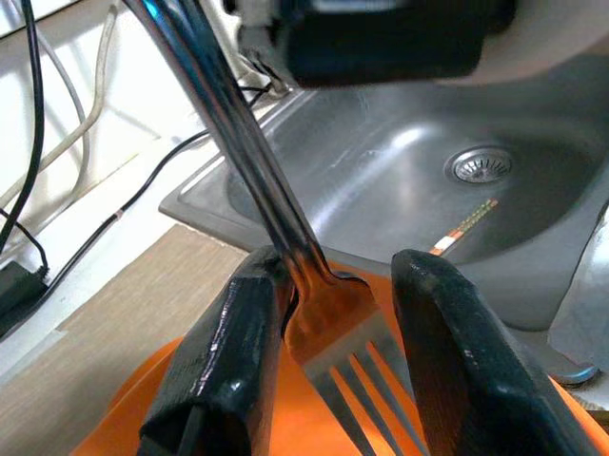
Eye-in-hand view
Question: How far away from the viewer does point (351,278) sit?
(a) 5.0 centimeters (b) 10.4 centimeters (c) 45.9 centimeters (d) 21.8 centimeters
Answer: b

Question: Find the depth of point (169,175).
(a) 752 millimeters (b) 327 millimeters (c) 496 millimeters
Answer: c

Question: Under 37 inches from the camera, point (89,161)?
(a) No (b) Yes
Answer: b

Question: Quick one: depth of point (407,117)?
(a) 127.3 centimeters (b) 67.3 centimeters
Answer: b

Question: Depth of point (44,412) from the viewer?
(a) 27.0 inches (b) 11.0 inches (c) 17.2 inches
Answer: b

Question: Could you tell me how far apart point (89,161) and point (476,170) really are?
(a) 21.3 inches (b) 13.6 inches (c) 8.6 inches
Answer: a

